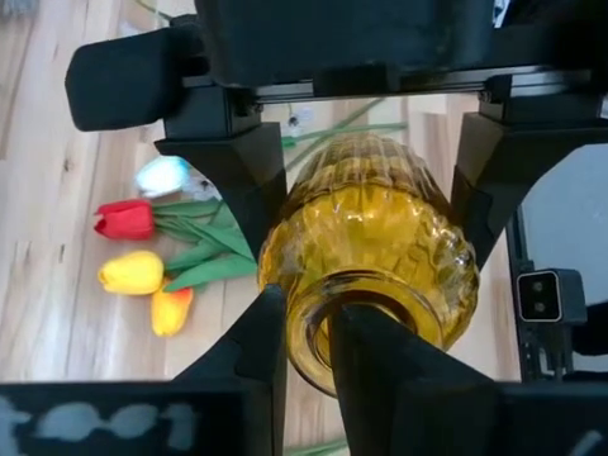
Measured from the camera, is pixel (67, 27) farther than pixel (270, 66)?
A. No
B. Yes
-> B.
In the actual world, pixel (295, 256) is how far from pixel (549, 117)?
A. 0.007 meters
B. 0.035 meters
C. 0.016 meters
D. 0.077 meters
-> D.
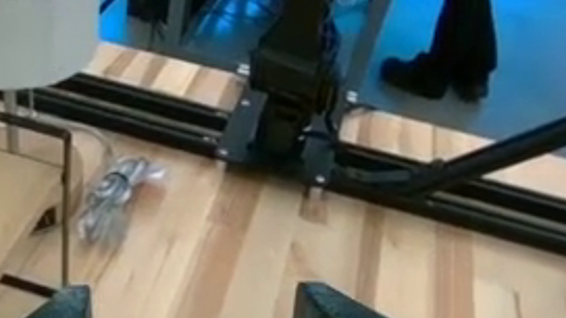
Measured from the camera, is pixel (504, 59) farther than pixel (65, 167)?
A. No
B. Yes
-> B.
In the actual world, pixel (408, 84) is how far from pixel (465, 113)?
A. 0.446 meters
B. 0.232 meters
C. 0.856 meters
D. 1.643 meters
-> B.
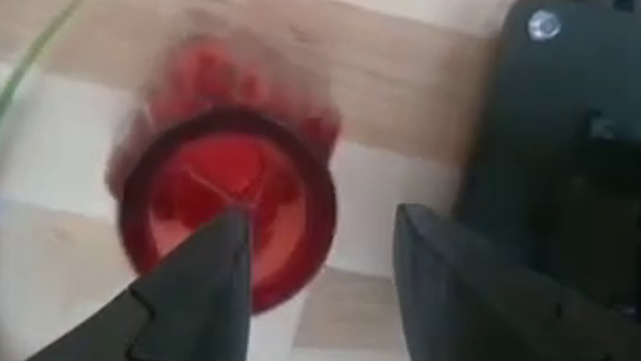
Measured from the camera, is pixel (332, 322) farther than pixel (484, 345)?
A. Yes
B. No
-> A.
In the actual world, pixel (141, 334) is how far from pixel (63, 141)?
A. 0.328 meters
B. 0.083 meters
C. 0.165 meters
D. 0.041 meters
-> C.
